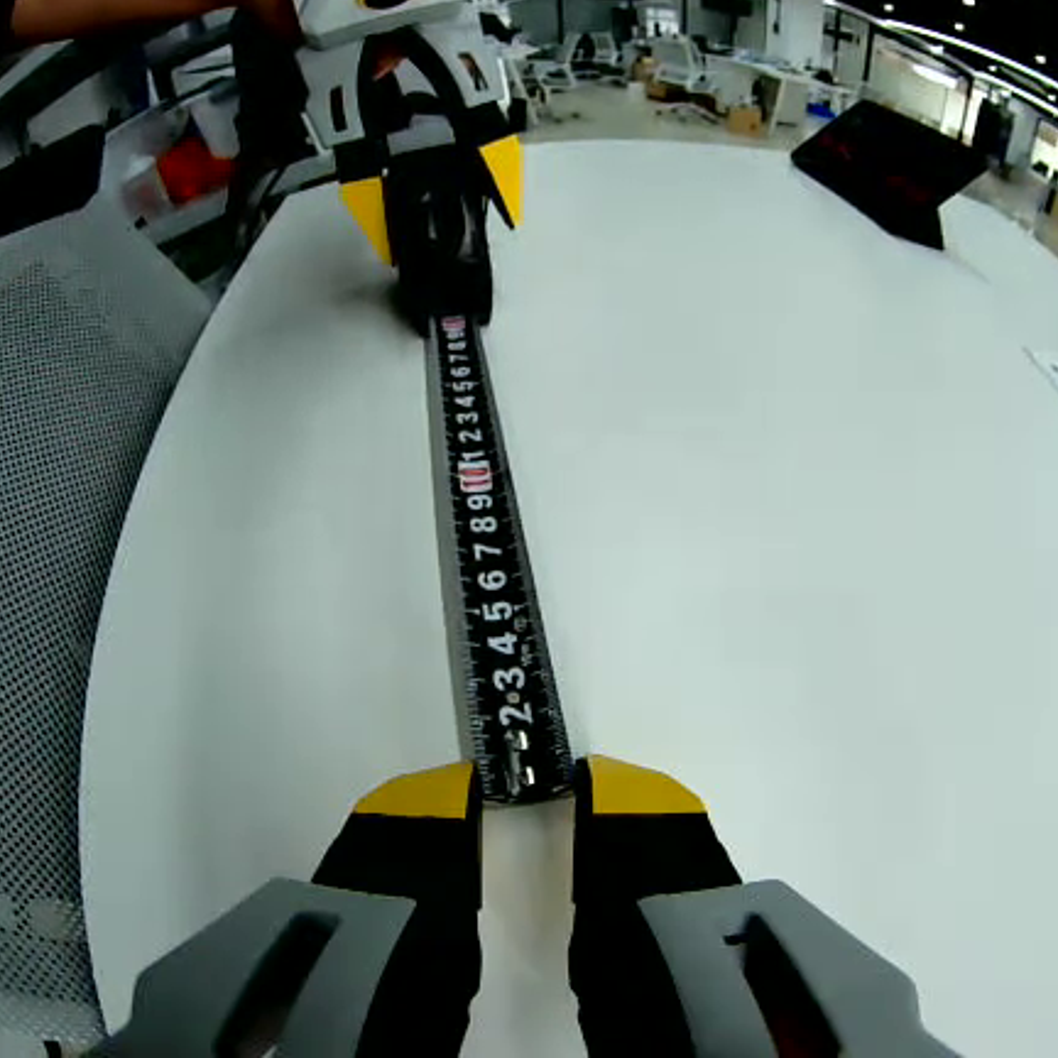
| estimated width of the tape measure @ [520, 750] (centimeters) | 2.4 |
